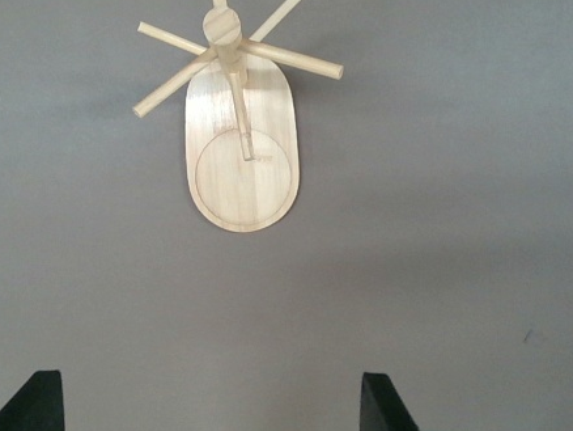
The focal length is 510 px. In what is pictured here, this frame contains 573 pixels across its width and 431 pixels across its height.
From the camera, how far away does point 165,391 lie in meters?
0.670

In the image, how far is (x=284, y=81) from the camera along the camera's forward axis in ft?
2.007

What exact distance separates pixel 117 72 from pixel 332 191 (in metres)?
0.306

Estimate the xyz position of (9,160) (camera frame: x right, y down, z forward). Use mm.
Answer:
(-351, -70, 613)

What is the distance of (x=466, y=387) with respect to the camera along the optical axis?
27.34 inches

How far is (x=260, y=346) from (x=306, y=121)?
0.297m

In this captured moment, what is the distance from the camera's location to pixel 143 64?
60.7 centimetres

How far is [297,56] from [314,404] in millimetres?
493

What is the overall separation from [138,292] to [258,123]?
0.267 m

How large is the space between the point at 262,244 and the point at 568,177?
39.2 cm

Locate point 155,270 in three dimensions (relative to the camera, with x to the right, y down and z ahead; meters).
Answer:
(-0.170, 0.071, 0.645)

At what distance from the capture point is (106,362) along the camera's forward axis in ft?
2.163

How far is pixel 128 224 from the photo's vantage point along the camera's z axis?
634mm

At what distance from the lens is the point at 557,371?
0.699m

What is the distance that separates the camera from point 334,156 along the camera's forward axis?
0.639 meters

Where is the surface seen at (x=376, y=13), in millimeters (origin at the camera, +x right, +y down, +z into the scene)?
(107, -243, 617)

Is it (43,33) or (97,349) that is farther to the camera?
(97,349)

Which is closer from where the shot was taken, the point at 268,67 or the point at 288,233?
the point at 268,67

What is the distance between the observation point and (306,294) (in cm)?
66.2

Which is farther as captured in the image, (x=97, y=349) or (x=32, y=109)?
(x=97, y=349)

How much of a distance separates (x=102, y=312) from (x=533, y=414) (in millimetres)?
589
